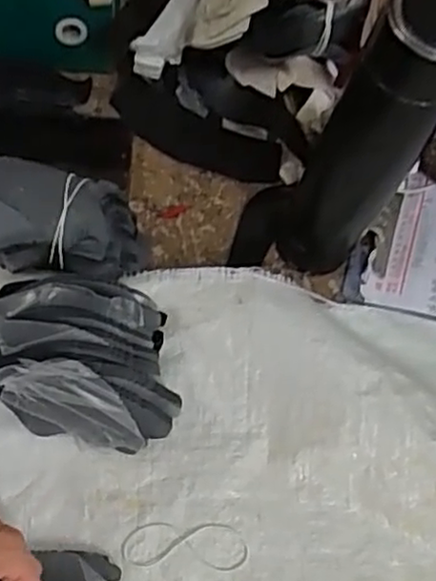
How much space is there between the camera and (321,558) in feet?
1.57

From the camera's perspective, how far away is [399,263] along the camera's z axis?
60.3cm

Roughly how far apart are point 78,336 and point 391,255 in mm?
282

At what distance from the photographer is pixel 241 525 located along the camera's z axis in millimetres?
481

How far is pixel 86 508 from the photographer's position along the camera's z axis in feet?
1.51

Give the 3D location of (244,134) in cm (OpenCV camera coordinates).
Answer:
(1.8, -12.7, 63.4)

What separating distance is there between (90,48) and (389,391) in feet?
1.28

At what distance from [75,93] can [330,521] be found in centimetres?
42.0

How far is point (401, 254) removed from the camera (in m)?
0.61

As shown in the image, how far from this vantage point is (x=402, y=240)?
612mm

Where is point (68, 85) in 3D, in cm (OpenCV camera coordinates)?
(-13.5, -17.3, 62.2)

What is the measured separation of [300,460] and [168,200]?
9.84 inches

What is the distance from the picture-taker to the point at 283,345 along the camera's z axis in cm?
53.0

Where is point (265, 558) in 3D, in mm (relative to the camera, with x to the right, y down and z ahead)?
(37, 200, 472)

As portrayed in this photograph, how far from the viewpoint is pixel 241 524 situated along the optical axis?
0.48 m

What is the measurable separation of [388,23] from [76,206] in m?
0.23

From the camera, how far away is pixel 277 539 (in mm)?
482
